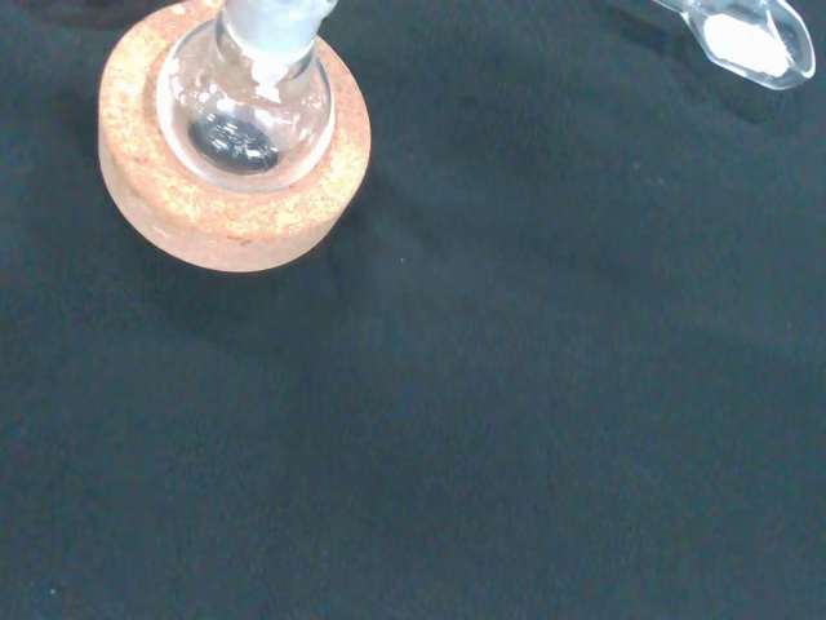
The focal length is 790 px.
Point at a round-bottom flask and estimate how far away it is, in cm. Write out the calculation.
Position in the image: (245, 105)
Opposite edges: (158, 93), (332, 97)
Size in pixels = √((332 - 158)² + (97 - 93)²) = 174 px
Actual size ≈ 4.9 cm
Depth = focal length · actual size / size in pixels = 790 · 4.9 / 174 = 22.2 cm
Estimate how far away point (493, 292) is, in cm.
28.1
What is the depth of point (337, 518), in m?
0.24
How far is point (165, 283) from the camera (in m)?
0.24
